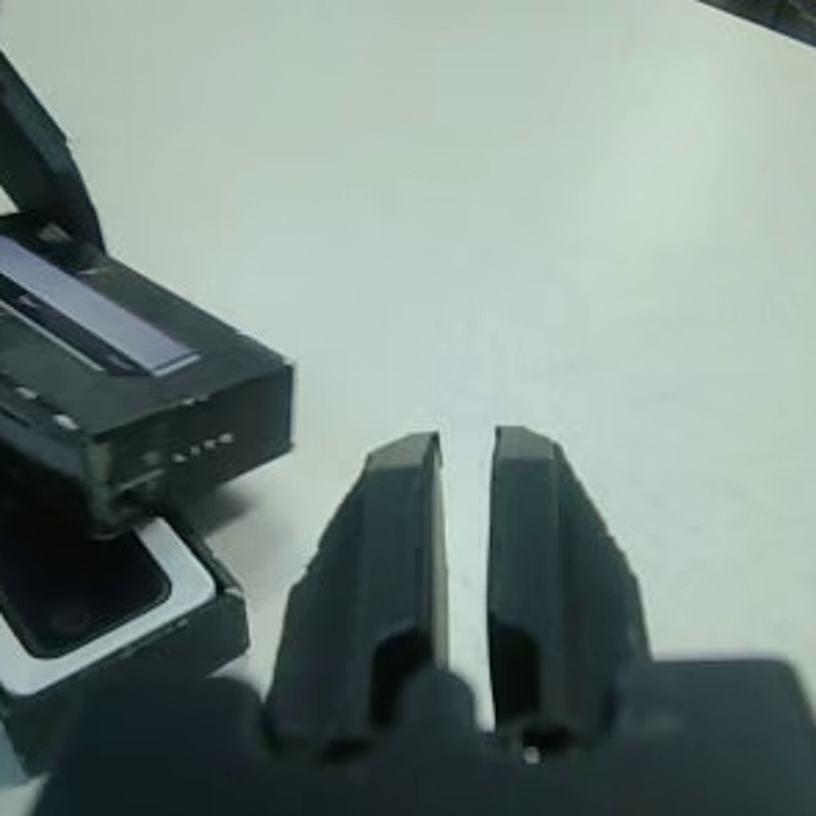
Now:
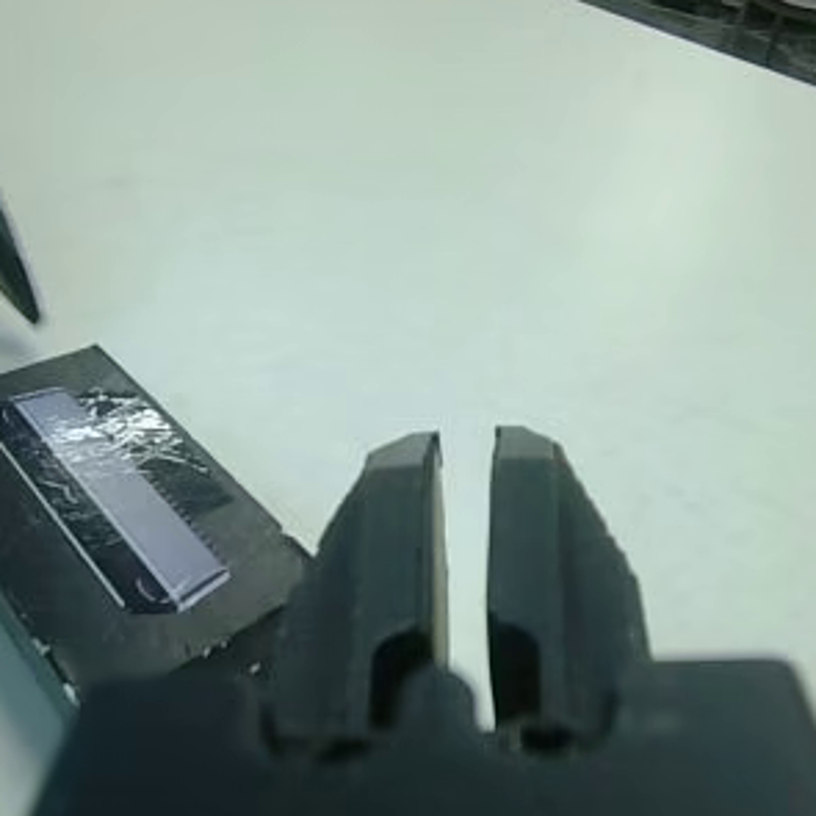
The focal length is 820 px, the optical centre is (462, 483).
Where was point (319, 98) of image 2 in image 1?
[305, 56]
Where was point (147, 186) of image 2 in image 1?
[123, 150]
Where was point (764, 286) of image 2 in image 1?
[756, 263]
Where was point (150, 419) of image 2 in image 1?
moved
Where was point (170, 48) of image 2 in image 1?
[151, 1]
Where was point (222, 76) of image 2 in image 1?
[205, 31]
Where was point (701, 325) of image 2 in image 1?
[689, 304]
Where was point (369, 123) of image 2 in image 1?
[355, 83]
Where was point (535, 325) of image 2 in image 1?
[518, 302]
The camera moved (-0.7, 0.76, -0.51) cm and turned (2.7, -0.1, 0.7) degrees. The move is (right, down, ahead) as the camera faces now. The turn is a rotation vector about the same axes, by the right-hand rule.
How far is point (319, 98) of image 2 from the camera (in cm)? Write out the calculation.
Match in image 1: (305, 56)
Lens distortion: small
Corrected for the turn = (305, 56) rotated by (-2.7, 0.1, -0.7) degrees = (305, 106)
Parallax in x = 305 − 319 = -14 px
Pixels from centre = 305 − 462 = -157 px
Depth = (focal length × move right − pixels from centre × move ahead) / parallax = (820 × (-0.7) − (-157) × (-0.51)) / (-14) = (-574 − 80.07) / (-14) = -654.07 / (-14) = 46.7 cm
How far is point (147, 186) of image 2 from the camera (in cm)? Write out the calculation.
Match in image 1: (123, 150)
Lens distortion: small
Corrected for the turn = (123, 150) rotated by (-2.7, 0.1, -0.7) degrees = (127, 198)
Parallax in x = 127 − 147 = -20 px
Pixels from centre = 127 − 462 = -335 px
Depth = (focal length × move right − pixels from centre × move ahead) / parallax = (820 × (-0.7) − (-335) × (-0.51)) / (-20) = (-574 − 170.85) / (-20) = -744.85 / (-20) = 37.2 cm
